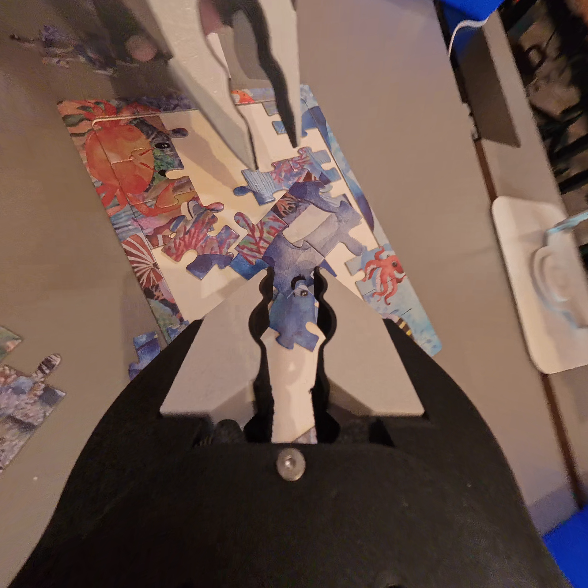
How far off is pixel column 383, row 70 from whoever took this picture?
12.1 in.
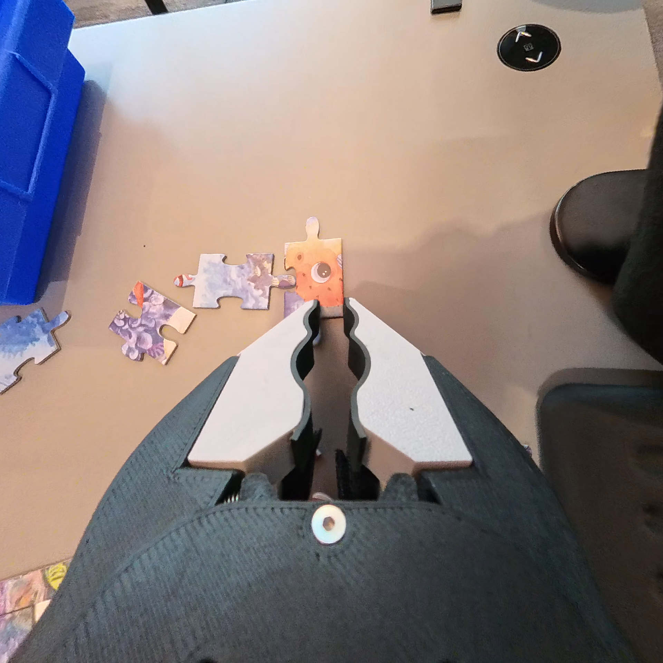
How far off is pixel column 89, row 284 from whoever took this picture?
7.1 in.
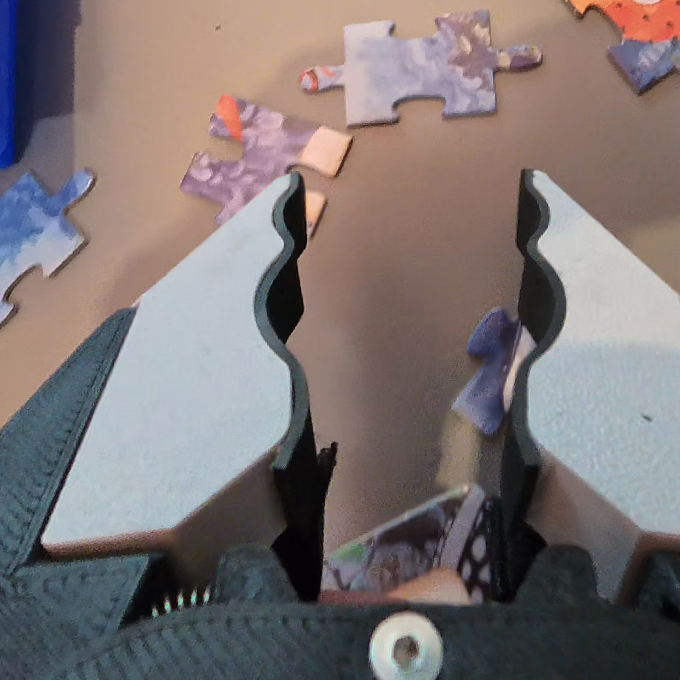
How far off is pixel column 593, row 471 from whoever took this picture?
2.7 in.
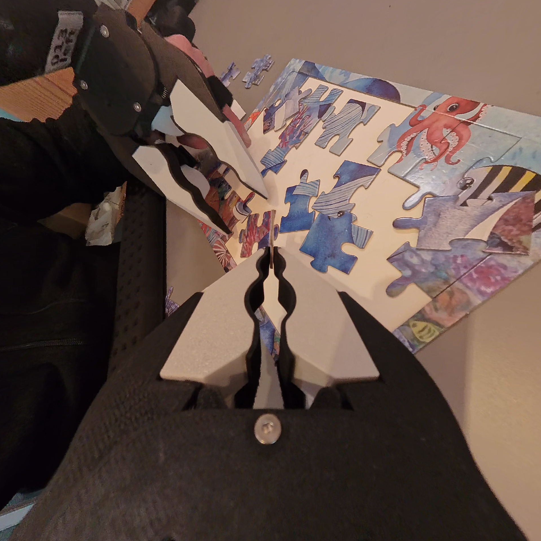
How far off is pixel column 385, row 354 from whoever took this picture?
2.8 in.
